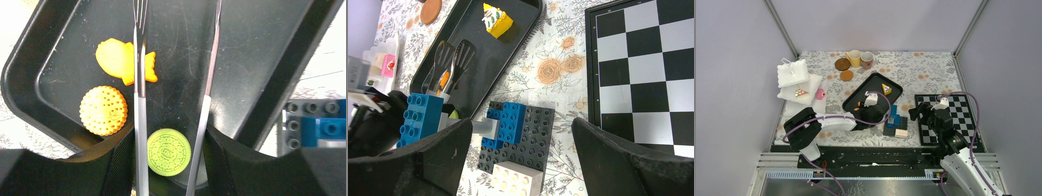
**Question:** Quick check: how far is the round orange cookie seen at [103, 111] from the green cookie seen at [169, 152], in mm? Roughly is fine.
**Answer:** 75 mm

**Question:** From where this photo was taken, how far away is the round orange cookie seen at [103, 111], in mm? Roughly is fine.
**Answer:** 168 mm

**Question:** Quick one: depth of the black tray seen at [281, 61], in mm? Roughly is fine.
**Answer:** 163 mm

**Question:** Report the depth value at the green cookie seen at [169, 152]. In mm, please. Roughly is fine.
**Answer:** 165 mm

**Question:** Distance from the orange fish seen at [118, 59] to the black tray seen at [281, 61], in mm? Roughly is fine.
**Answer:** 152 mm

**Question:** Looking at this photo, what's the depth of the orange fish seen at [118, 59], in mm? Roughly is fine.
**Answer:** 162 mm

**Question:** Quick one: depth of the point at [204, 77], in mm? Roughly is fine.
**Answer:** 173 mm

